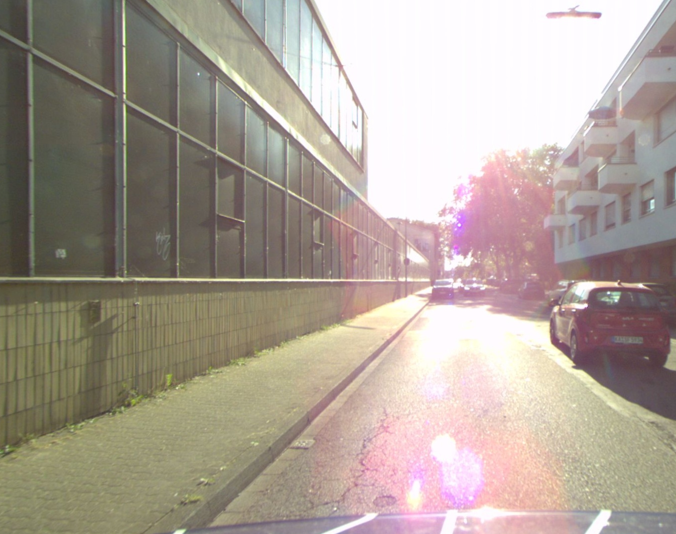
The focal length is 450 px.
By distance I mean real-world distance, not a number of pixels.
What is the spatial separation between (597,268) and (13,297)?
35.5 metres

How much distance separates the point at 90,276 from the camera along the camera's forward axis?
5.33m

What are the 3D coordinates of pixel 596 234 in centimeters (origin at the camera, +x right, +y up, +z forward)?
(1747, 227, 2757)

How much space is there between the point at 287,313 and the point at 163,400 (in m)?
4.22

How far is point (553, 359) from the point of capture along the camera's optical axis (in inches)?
355

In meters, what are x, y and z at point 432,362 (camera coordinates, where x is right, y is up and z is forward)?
(1.95, -1.92, 8.93)

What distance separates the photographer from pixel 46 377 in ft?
15.2

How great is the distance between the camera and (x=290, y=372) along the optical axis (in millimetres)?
7870

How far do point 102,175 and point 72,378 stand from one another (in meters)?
2.05

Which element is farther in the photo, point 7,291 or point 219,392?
point 219,392

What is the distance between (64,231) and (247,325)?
357cm

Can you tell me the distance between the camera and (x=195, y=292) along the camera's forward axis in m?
6.85

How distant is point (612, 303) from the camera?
261 inches

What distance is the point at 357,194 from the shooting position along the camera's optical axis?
17760mm

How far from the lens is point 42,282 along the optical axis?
4.82m

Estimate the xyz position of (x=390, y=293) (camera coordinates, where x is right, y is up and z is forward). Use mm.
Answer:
(3217, -1501, 26033)

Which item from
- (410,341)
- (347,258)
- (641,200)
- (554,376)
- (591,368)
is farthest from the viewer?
(641,200)

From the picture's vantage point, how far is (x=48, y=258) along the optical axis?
492 centimetres

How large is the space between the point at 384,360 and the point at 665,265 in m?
18.3

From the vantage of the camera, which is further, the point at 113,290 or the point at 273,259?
the point at 273,259

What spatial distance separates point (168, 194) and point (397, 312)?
15510 mm

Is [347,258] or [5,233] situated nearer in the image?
[5,233]

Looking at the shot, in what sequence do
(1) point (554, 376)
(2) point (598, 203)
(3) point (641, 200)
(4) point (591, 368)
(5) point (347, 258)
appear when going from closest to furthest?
(4) point (591, 368)
(1) point (554, 376)
(5) point (347, 258)
(3) point (641, 200)
(2) point (598, 203)
